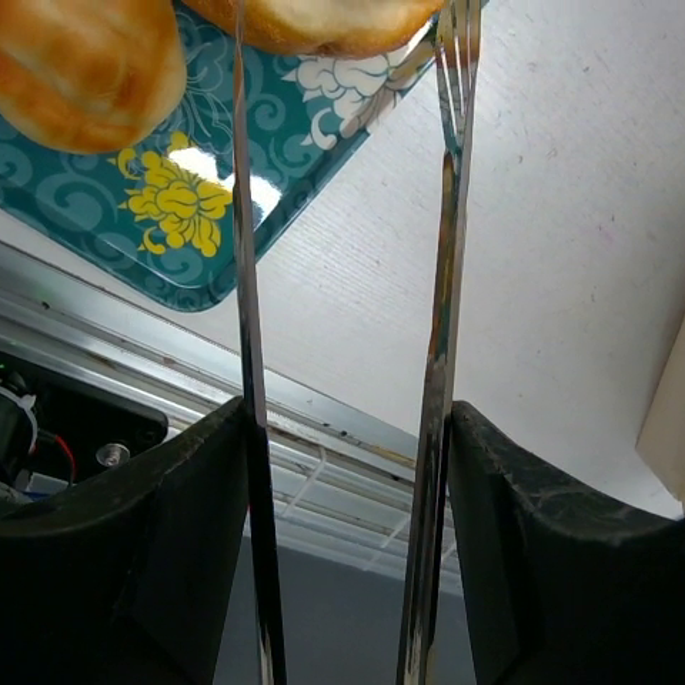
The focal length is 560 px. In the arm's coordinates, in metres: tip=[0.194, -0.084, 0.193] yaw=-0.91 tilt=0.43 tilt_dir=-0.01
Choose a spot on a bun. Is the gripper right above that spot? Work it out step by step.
Bun: at (84, 74)
Where the gripper would land: (269, 208)
Error right in the picture ≈ -0.067 m
Error up in the picture ≈ 0.071 m
Picture right, in the arm's axes = (cos(yaw), sin(yaw)) = (cos(-0.91), sin(-0.91)) = (0.614, -0.790)
Picture up, in the arm's axes = (-sin(yaw), cos(yaw)) = (0.790, 0.614)
Move = error right × picture right + error up × picture up = -0.067 × (0.614, -0.790) + 0.071 × (0.790, 0.614) = (0.015, 0.097) m
New position = tip + move = (0.194, -0.084) + (0.015, 0.097) = (0.209, 0.013) m
Length of the move = √(0.015² + 0.097²) = 0.098 m
Lined up (within 0.02 m)? 0.098 ≥ 0.02, so no
